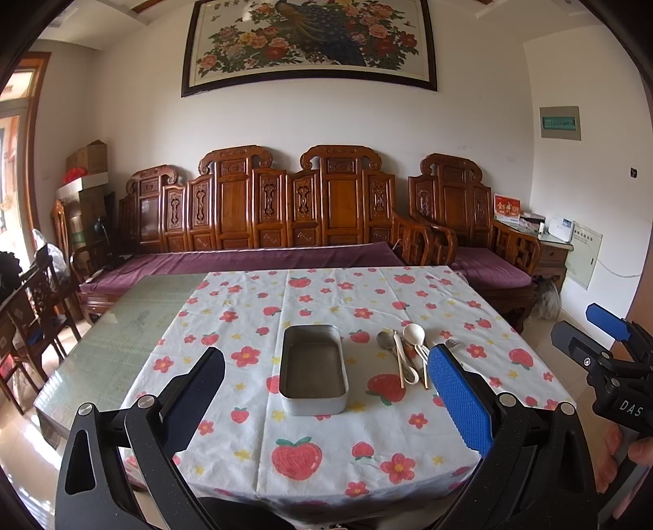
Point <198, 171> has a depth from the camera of 1.45 m.
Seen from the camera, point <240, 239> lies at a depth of 1.56 m.
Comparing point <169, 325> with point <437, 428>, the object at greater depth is point <169, 325>.
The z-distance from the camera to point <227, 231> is 1.55 m.
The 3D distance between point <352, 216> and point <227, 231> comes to 0.82 m.
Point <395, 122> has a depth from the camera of 1.41 m.
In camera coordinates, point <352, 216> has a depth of 1.56 m.
